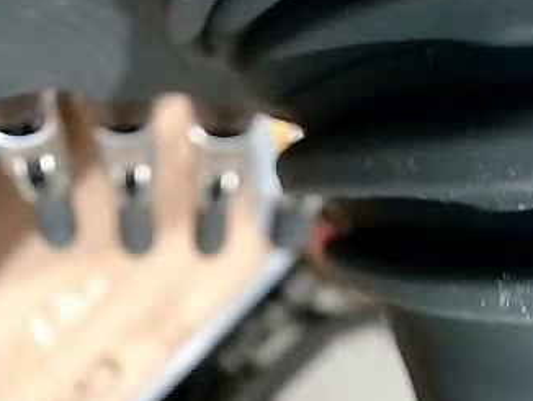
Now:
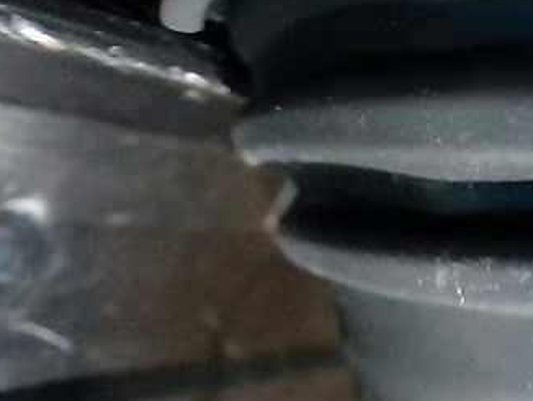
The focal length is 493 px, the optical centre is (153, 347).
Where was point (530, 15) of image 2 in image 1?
on the gripper
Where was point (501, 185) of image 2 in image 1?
on the gripper
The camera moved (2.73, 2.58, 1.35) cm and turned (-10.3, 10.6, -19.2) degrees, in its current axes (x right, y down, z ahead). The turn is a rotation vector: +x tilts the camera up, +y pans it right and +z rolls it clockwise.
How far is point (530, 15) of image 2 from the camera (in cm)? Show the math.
Match in image 1: it moves with the camera, so can't triangulate
Depth by eye: about 5.9 cm
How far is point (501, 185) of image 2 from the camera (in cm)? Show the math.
Match in image 1: it moves with the camera, so can't triangulate
Depth by eye: about 6.1 cm
